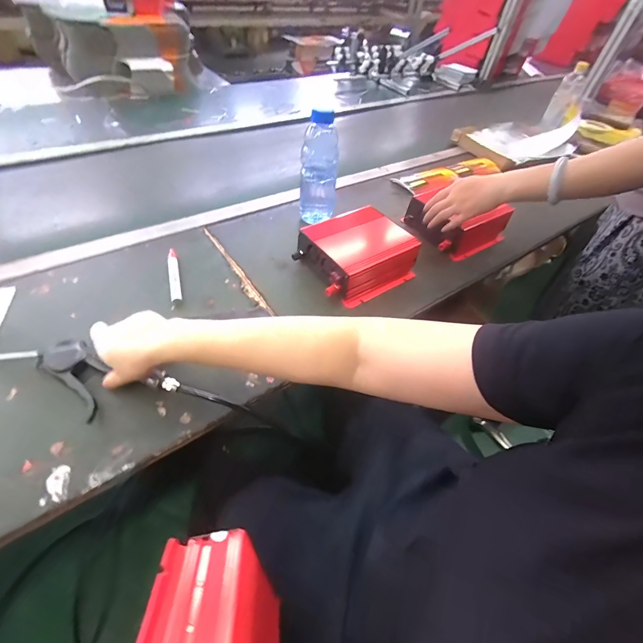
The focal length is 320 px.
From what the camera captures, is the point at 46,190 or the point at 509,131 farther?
the point at 509,131

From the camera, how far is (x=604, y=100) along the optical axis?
3.728ft

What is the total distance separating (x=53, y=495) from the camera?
0.33 meters

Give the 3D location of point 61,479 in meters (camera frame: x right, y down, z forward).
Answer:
(-0.274, 0.166, 0.339)

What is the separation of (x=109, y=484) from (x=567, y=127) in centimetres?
151.1

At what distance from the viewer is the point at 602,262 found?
2.173 ft

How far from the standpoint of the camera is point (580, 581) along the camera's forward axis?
0.563 feet

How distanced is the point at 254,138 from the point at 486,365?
0.93m

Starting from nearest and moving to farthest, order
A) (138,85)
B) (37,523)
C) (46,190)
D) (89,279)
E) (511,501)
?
(511,501)
(37,523)
(89,279)
(46,190)
(138,85)

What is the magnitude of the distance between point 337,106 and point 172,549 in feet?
4.78

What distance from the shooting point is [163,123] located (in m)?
0.98

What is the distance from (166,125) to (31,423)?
0.95 metres

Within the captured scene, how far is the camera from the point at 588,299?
0.70m

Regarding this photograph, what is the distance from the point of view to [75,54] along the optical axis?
3.220 feet

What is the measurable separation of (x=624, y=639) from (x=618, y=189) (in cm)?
54.0

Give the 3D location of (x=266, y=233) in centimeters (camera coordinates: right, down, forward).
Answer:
(-10.9, -17.5, 63.8)

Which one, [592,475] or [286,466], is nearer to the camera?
[592,475]

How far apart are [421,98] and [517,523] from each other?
4.824 ft

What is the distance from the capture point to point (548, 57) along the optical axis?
1.59 meters

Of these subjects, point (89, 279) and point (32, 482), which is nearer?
point (32, 482)

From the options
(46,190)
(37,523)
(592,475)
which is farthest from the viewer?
(46,190)

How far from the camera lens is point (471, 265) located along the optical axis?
632mm

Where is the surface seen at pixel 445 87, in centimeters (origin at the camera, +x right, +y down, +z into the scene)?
(50.5, -94.8, 130.9)
